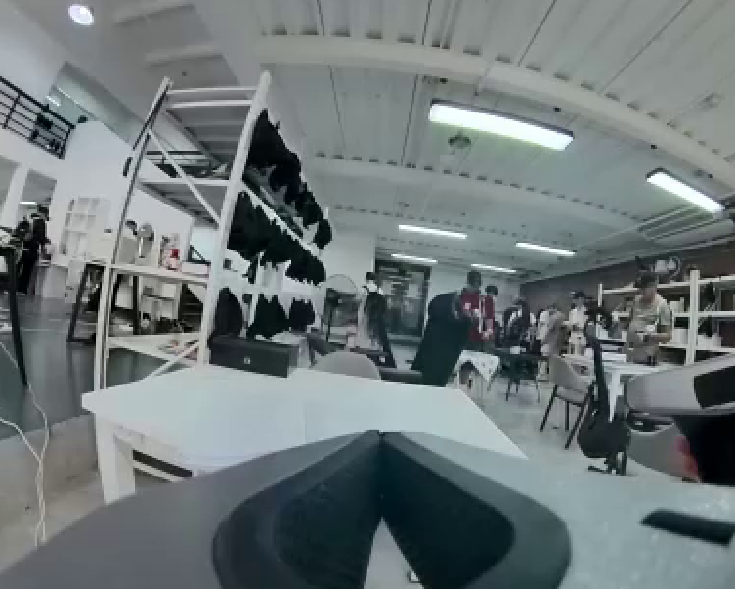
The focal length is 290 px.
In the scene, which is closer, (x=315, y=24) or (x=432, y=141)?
(x=315, y=24)

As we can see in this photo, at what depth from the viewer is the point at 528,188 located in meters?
3.477

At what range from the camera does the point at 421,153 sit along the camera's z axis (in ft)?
10.524

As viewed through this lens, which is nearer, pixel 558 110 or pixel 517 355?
pixel 558 110

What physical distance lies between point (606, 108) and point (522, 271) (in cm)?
295.7

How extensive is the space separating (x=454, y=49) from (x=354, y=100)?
3.447 ft

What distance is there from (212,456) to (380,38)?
97.39 inches

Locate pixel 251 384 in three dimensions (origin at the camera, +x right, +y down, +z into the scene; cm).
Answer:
(-28.8, 22.4, 69.0)

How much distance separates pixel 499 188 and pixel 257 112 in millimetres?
3311

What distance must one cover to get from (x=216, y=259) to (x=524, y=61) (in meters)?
2.360

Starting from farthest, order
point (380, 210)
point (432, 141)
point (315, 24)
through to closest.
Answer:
point (380, 210), point (432, 141), point (315, 24)

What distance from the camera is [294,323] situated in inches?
88.55

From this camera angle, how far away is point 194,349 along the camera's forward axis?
1096 millimetres

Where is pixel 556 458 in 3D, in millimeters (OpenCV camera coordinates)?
(1477, 1307, 1916)

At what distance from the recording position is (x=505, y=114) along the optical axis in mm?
1855

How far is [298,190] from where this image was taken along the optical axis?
70.59 inches

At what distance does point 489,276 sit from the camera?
14.405 feet

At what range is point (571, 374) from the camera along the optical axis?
2.107 metres

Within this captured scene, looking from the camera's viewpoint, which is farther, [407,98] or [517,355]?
[517,355]

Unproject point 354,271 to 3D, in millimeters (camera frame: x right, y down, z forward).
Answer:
(-196, -362, 4502)

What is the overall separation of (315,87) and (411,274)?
2.956 meters

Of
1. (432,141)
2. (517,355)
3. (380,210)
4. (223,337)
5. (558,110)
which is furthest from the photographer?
(380,210)

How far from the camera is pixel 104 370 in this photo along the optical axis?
1085 millimetres
